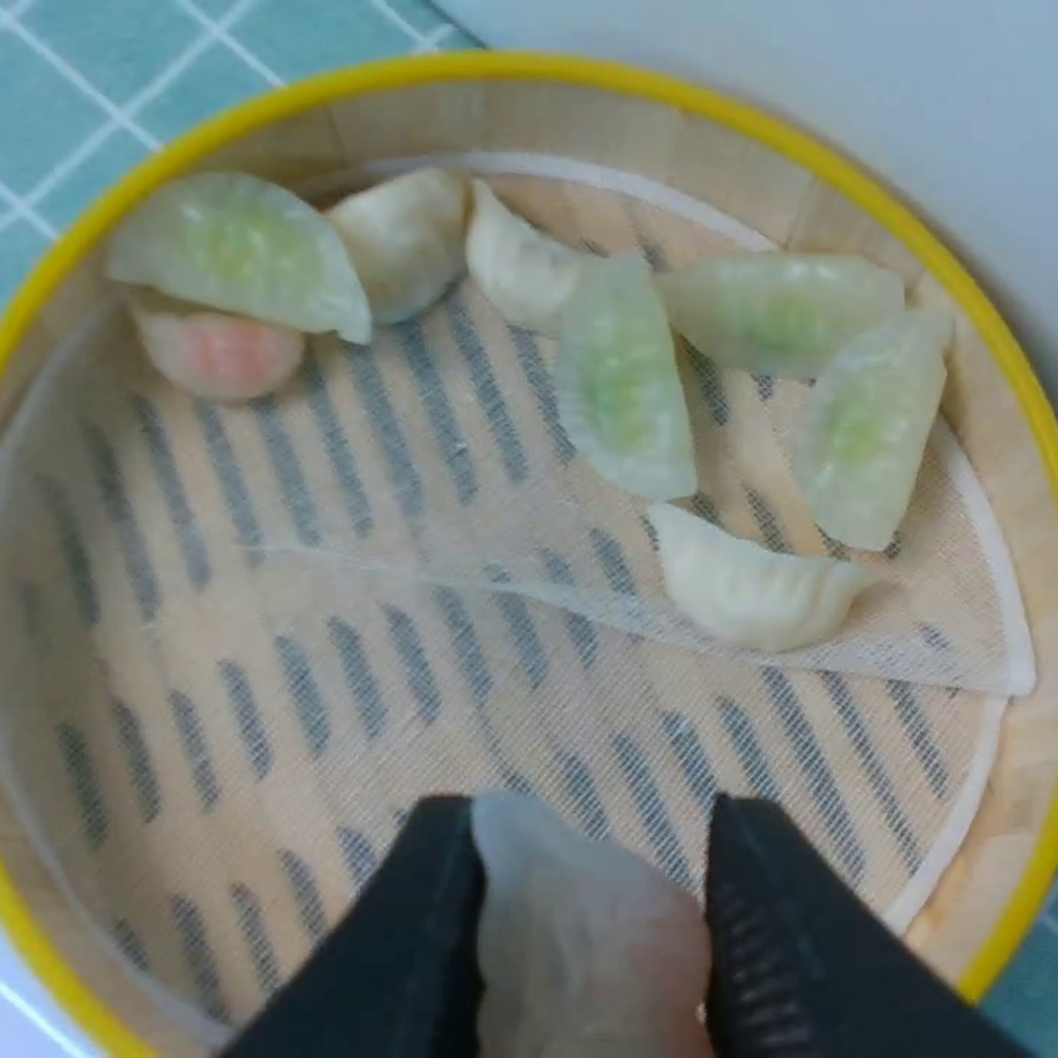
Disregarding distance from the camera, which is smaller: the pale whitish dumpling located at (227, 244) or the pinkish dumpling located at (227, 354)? The pinkish dumpling
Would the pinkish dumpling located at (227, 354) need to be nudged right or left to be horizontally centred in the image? Right
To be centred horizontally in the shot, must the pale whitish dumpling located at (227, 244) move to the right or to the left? Right
